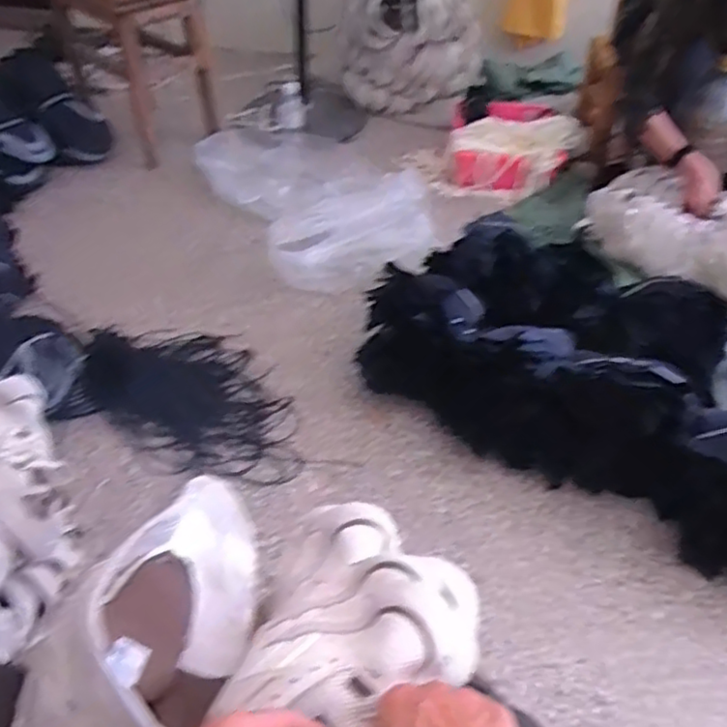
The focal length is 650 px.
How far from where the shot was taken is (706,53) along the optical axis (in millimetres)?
1489

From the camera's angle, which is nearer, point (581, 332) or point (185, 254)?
point (581, 332)

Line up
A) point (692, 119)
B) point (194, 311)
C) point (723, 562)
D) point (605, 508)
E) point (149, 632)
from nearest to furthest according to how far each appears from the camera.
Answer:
point (149, 632)
point (723, 562)
point (605, 508)
point (194, 311)
point (692, 119)

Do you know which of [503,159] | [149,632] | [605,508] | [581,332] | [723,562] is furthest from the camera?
[503,159]

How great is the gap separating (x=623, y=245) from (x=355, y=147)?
83.2cm

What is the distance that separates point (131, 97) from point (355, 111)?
2.171 ft

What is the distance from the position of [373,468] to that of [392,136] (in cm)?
115.4

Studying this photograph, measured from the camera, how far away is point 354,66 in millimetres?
2071

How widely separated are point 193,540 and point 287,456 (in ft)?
2.071

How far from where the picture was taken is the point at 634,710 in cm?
89.6

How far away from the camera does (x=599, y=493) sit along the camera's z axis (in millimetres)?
1125

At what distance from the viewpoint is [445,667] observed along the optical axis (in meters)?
0.455

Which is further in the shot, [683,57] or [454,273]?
[683,57]

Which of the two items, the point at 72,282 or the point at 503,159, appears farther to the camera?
the point at 503,159

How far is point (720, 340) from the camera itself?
3.904ft

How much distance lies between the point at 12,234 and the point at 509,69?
1713 mm

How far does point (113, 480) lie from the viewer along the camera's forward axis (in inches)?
44.47

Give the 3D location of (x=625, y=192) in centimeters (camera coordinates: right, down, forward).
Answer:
(64.1, -41.7, 158.8)

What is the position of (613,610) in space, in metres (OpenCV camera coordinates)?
(0.384, 0.380, 0.999)

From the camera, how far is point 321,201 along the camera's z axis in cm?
149.9

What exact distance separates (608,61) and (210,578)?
6.340ft

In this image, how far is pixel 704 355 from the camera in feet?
3.935

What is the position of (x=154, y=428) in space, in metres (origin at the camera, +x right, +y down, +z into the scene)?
(-0.388, 0.121, 1.205)
